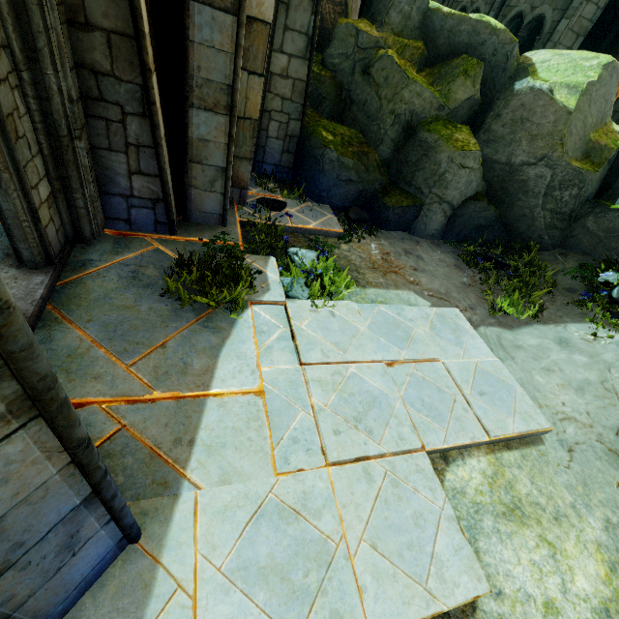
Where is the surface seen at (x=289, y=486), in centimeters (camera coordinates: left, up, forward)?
(17, -155, 271)

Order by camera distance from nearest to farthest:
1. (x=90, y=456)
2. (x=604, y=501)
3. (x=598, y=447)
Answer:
(x=90, y=456), (x=604, y=501), (x=598, y=447)

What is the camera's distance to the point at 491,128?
7230mm

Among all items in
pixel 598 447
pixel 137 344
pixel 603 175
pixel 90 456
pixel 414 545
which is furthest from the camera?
pixel 603 175

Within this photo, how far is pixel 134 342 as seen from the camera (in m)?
3.31

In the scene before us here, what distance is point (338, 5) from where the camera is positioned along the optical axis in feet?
26.0

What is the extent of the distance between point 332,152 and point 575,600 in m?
7.51

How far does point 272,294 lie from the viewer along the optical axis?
14.6 feet

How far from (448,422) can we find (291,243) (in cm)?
403

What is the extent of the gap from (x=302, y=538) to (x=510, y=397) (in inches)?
136

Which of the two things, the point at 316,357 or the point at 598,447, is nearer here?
the point at 316,357

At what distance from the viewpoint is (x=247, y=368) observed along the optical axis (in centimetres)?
346

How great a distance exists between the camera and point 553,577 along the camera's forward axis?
2965 mm

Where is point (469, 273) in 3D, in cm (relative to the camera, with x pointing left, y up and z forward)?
(-362, 82, 699)

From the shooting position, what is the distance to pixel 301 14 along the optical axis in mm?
5699

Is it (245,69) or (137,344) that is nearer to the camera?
(137,344)

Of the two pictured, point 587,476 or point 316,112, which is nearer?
point 587,476

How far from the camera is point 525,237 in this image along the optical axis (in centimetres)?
736

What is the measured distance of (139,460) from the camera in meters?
2.55

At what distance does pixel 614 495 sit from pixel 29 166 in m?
7.49

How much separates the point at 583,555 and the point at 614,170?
7.99 metres

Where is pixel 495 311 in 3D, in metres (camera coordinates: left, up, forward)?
(-3.52, -0.05, 5.86)

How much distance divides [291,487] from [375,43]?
911cm
